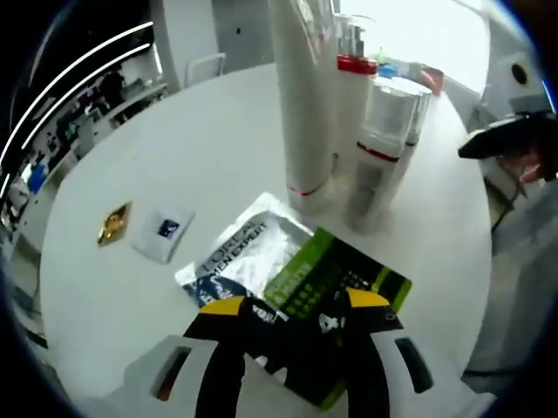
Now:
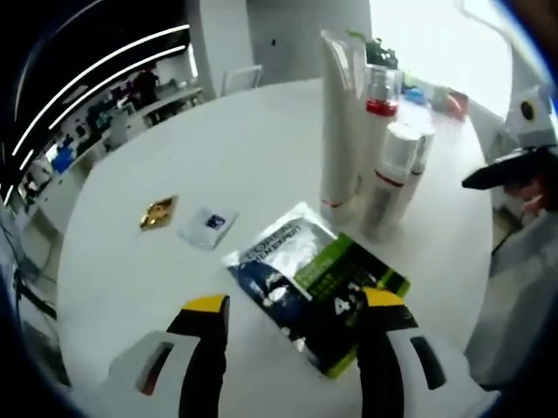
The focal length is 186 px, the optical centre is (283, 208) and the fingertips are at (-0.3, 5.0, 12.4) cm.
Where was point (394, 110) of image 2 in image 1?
[374, 67]
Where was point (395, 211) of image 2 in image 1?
[386, 193]
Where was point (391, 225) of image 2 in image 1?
[380, 211]
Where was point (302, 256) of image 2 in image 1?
[271, 263]
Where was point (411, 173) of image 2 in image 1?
[405, 144]
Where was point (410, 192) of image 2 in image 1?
[403, 169]
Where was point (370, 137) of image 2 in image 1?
[345, 102]
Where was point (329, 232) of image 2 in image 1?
[302, 227]
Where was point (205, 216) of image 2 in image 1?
[158, 222]
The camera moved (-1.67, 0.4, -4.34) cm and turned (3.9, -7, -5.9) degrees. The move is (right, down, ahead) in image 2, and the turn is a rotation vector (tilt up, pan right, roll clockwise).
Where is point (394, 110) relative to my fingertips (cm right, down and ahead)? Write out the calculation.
Same point in image 1: (374, 67)
Lens distortion: too large to triangulate
Depth: about 13.8 cm
Right of the camera: about 10.8 cm
Down from the camera: about -9.5 cm
Offset = (right, down, depth) - fingertips = (10.8, -9.5, 13.8) - (-0.3, 5.0, 12.4) = (11.1, -14.5, 1.4) cm
Would closing now pinch that exact spot? no
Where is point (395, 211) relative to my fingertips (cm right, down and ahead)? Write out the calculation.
Same point in image 1: (386, 193)
Lens distortion: too large to triangulate
Depth: about 15.5 cm
Right of the camera: about 10.8 cm
Down from the camera: about 0.3 cm
Offset = (right, down, depth) - fingertips = (10.8, 0.3, 15.5) - (-0.3, 5.0, 12.4) = (11.1, -4.7, 3.1) cm
Would closing now pinch that exact spot? no
